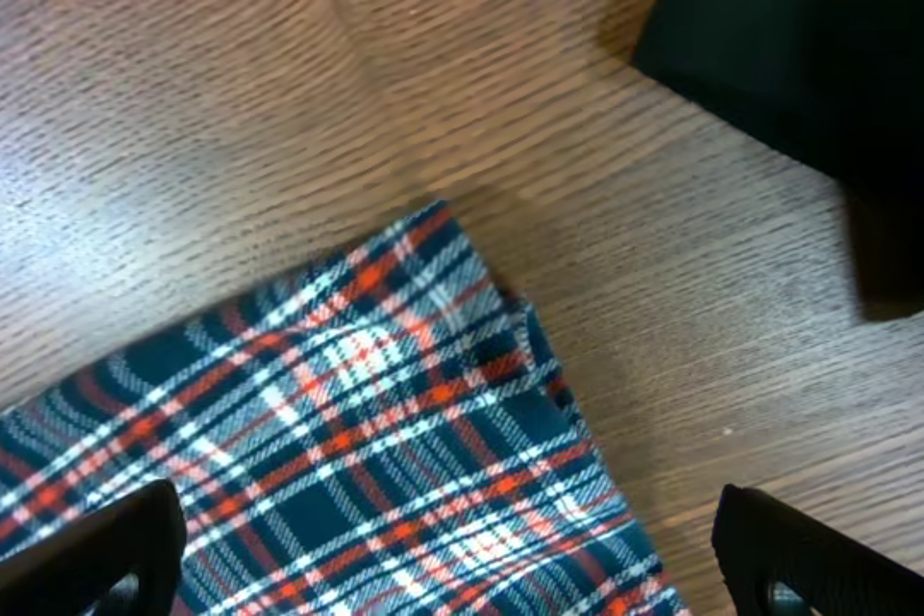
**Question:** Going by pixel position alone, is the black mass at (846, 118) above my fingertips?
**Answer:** Yes.

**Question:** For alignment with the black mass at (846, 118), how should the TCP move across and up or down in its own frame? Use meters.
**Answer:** The gripper should go 0.090 m right and 0.058 m up.

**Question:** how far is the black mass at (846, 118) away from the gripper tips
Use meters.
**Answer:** It measures 0.125 m.

